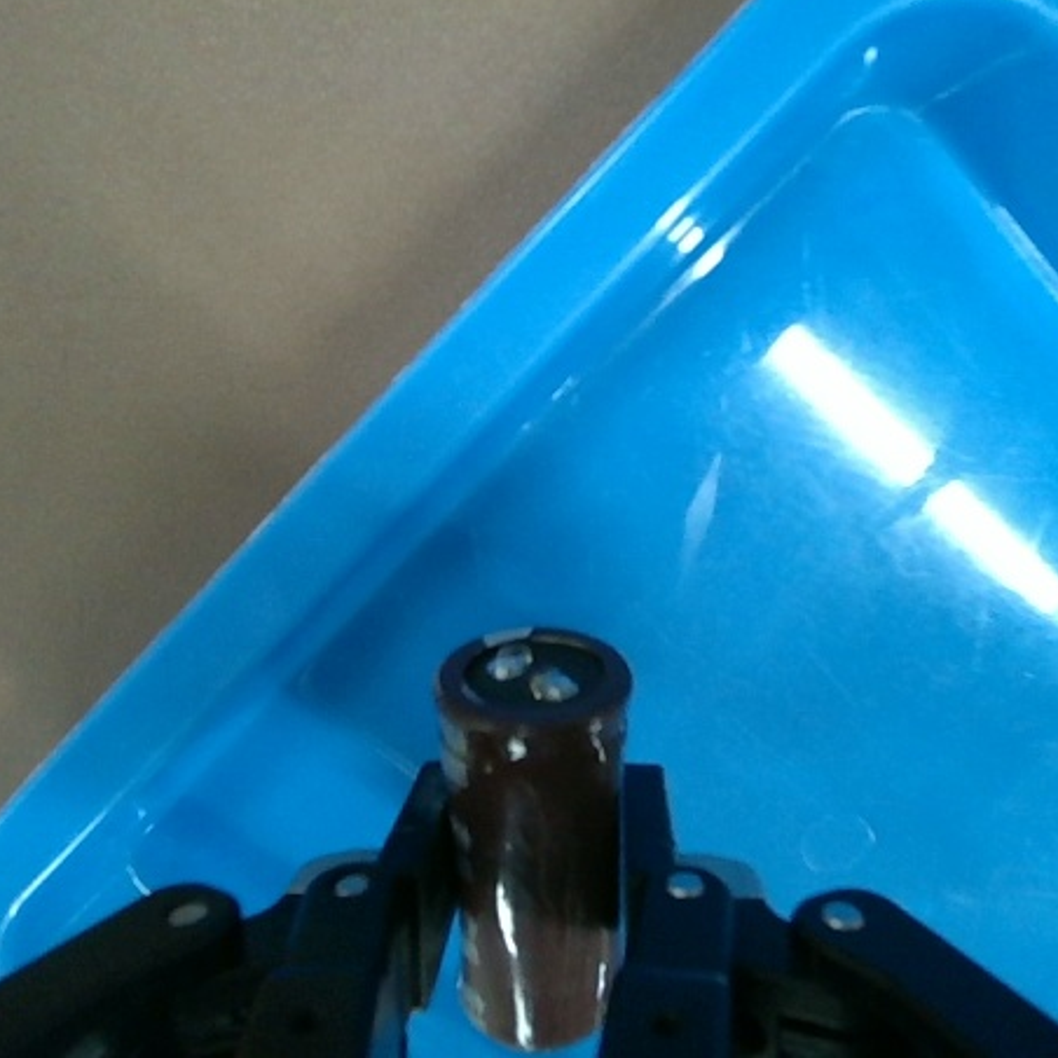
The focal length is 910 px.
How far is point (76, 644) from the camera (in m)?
0.17
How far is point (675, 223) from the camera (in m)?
0.12
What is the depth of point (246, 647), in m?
0.14
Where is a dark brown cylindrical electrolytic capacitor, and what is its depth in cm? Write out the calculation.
Location: (534, 696)
Edges: (457, 839), (619, 839)
Size in pixels = 619 - 457 = 162 px
Real size ≈ 2.4 cm
Depth = focal length * real size / size in pixels = 910 * 2.4 / 162 = 13.5 cm
